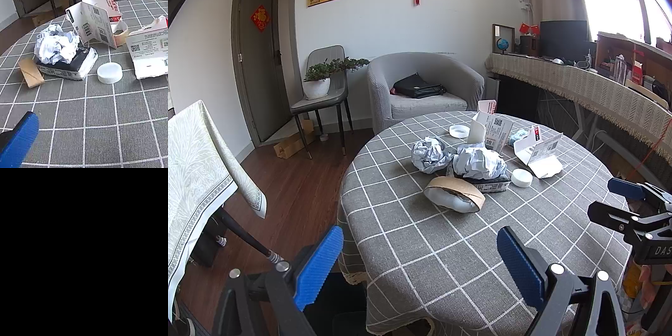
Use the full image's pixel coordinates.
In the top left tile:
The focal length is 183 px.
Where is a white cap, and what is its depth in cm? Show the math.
Position in the image: (110, 73)
Edges: (97, 76), (122, 70)
Apparent size = sqrt((122 - 97)**2 + (76 - 70)**2) = 26 px
Real size ~ 3.0 cm
Distance from the camera = focal length * real size / apparent size = 183 * 3.0 / 26 = 21.1 cm
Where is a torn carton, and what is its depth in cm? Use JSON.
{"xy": [160, 48], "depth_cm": 21.6}
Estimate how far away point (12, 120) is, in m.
0.183
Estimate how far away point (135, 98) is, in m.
0.191
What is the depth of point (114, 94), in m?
0.201
